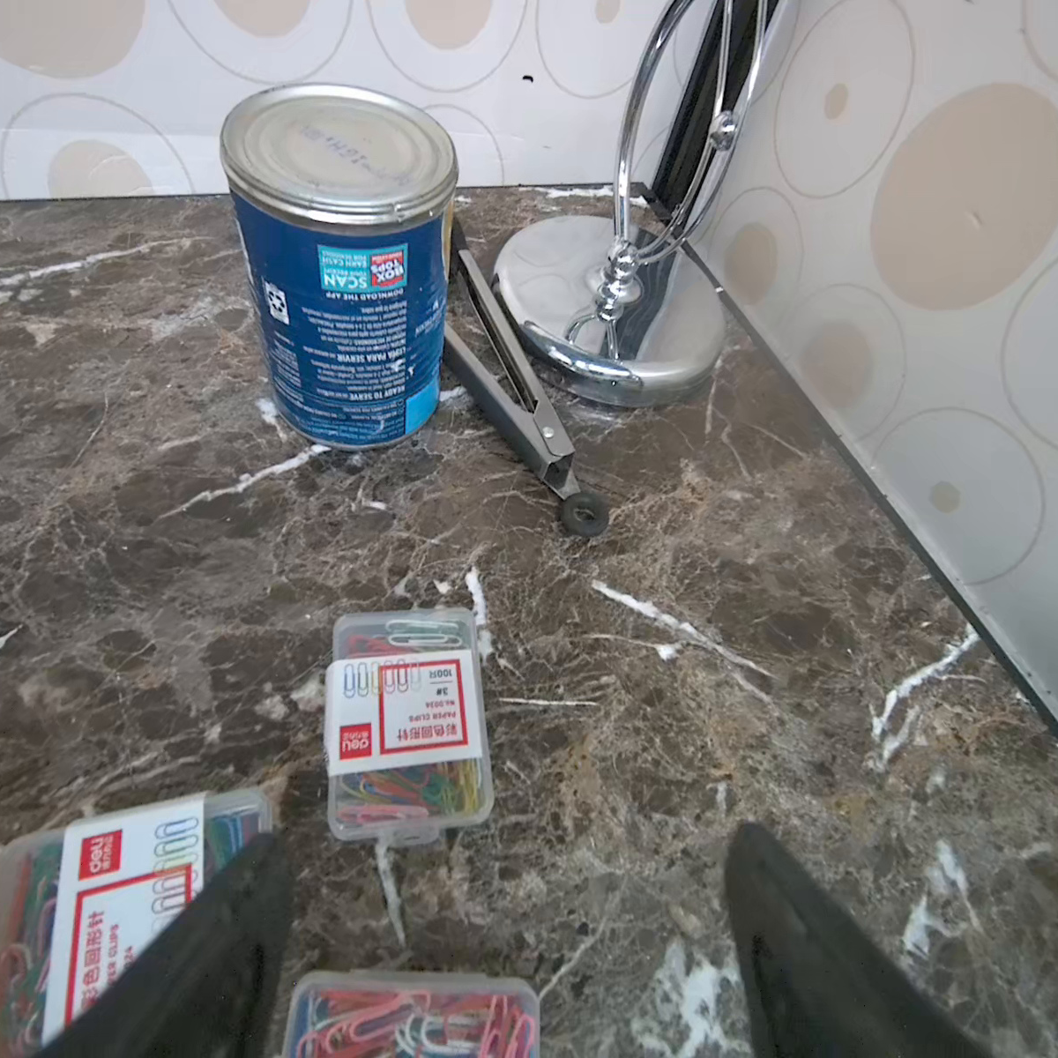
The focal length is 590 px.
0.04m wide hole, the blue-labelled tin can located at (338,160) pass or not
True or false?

false

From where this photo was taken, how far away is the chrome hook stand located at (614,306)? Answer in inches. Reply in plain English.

The estimated depth of the chrome hook stand located at (614,306) from the camera is 13.6in.

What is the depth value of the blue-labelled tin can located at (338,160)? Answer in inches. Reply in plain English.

The distance from the camera to the blue-labelled tin can located at (338,160) is 8.4in.

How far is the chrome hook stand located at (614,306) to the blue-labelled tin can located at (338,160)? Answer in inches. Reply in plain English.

In the real scene, the chrome hook stand located at (614,306) and the blue-labelled tin can located at (338,160) are separated by 7.1in, point to point.

